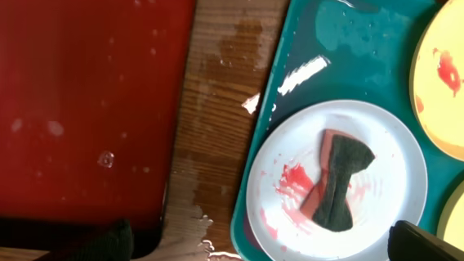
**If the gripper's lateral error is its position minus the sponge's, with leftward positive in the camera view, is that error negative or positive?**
positive

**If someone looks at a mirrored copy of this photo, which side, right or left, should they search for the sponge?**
left

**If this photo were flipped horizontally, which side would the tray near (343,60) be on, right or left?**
left

